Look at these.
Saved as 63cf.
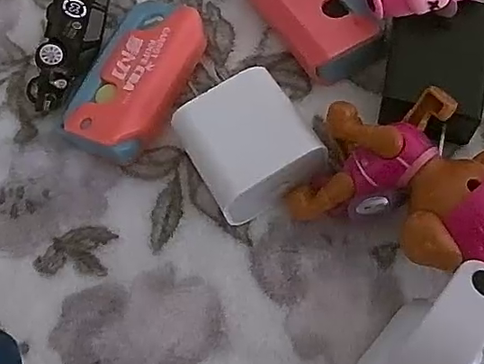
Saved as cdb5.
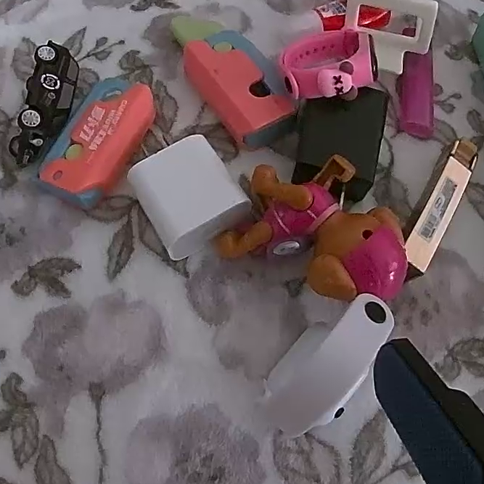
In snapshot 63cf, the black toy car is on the left.
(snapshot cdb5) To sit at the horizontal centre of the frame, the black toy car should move right.
